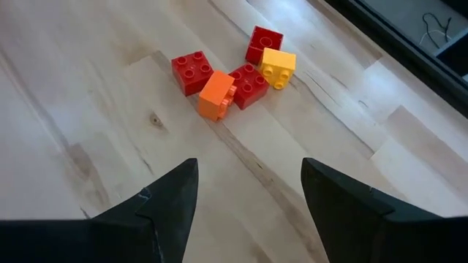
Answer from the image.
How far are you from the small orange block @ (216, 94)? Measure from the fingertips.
0.104 meters
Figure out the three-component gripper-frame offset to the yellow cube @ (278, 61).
right: 0.032 meters, up: 0.038 meters and forward: 0.136 meters
